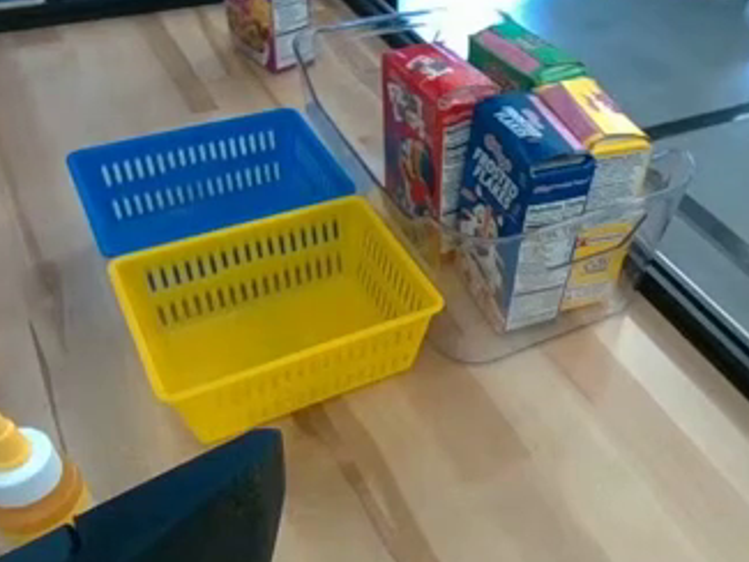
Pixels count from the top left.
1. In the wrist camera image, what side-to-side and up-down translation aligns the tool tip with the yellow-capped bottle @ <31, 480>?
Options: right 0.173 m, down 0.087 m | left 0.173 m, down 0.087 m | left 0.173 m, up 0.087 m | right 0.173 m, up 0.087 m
left 0.173 m, down 0.087 m
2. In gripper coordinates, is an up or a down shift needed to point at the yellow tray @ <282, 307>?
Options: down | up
down
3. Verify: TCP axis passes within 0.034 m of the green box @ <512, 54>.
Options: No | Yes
No
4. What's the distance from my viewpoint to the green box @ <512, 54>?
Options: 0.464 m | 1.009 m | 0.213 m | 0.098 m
0.464 m
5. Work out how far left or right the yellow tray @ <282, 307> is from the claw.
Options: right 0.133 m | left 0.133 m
left 0.133 m
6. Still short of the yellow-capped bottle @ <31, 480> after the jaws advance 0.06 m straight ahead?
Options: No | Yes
Yes
